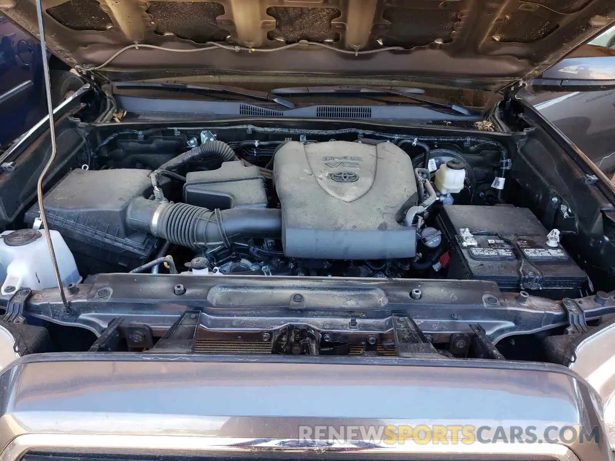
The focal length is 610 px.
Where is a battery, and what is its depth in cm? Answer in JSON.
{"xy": [507, 250], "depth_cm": 136.5}
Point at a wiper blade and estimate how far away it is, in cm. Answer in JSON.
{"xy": [377, 90], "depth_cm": 183.7}
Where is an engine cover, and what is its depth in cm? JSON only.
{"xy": [346, 199], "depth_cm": 136.3}
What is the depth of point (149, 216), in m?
1.390
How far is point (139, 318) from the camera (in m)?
1.159
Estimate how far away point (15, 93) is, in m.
2.428
